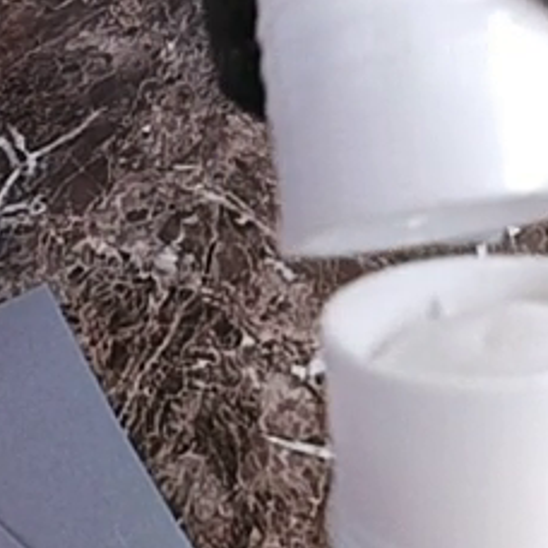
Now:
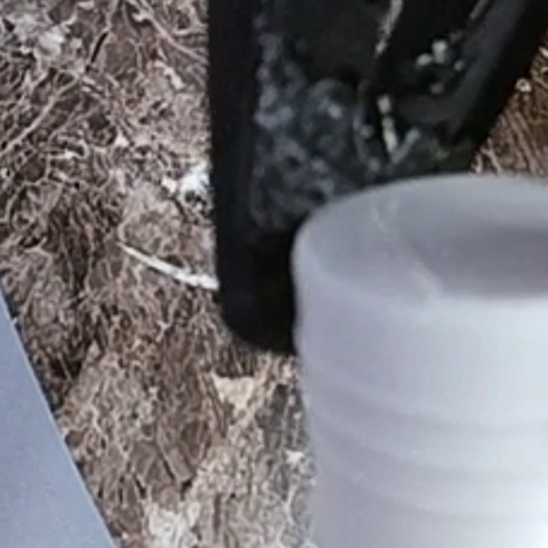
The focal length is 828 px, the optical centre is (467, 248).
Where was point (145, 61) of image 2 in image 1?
[255, 261]
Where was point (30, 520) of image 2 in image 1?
out of view
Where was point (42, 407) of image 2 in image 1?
out of view
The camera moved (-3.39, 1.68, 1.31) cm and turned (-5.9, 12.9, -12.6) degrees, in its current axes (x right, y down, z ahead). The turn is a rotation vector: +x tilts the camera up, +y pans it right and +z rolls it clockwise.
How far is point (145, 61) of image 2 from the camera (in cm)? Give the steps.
Match in image 1: (255, 261)
Lens distortion: too large to triangulate
Depth ≈ 30.1 cm
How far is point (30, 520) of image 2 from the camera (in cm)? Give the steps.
Match in image 1: out of view, so can't triangulate
Depth ≈ 21.1 cm
